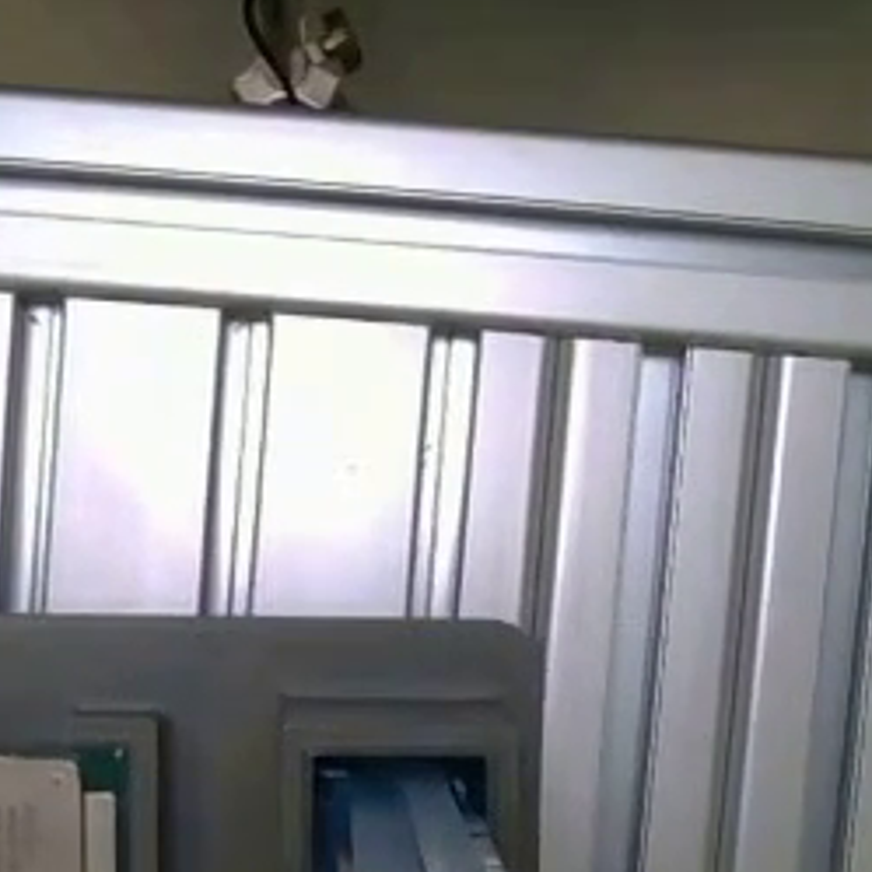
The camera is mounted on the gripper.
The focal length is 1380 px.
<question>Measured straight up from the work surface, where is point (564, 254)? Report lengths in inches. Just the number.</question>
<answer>0.0</answer>
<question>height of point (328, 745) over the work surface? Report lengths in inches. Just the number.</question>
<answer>1.6</answer>
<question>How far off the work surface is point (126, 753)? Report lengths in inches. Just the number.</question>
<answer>0.6</answer>
